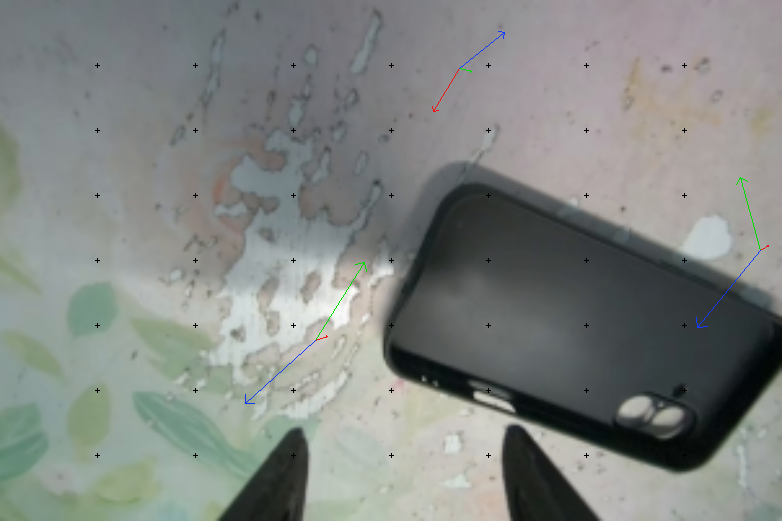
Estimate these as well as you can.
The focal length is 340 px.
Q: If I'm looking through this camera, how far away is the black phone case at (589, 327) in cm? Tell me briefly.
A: Depth: 13.7cm.
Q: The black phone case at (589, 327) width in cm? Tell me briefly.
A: 8.0cm wide.
